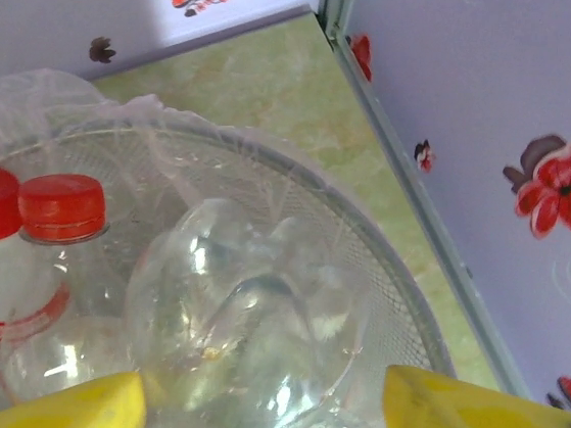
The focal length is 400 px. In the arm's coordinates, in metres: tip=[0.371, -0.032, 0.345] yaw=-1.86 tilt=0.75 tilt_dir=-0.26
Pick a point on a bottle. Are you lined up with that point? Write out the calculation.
Bottle: pixel (70, 210)
Spot straight below the gripper: (272, 369)
Error right in the image ≈ -0.073 m
Error up in the image ≈ 0.063 m
Image right, in the arm's axes = (cos(yaw), sin(yaw)) = (cos(-1.86), sin(-1.86)) = (-0.285, -0.958)
Image up, in the arm's axes = (-sin(yaw), cos(yaw)) = (0.958, -0.285)
Move = error right * image right + error up * image up = -0.073 * (-0.285, -0.958) + 0.063 * (0.958, -0.285) = (0.081, 0.052) m
Target = tip + move = (0.371, -0.032) + (0.081, 0.052) = (0.452, 0.020) m
Distance to move = sqrt(0.081^2 + 0.052^2) = 0.096 m
Lined up (within 0.02 m)? 0.096 >= 0.02, so no
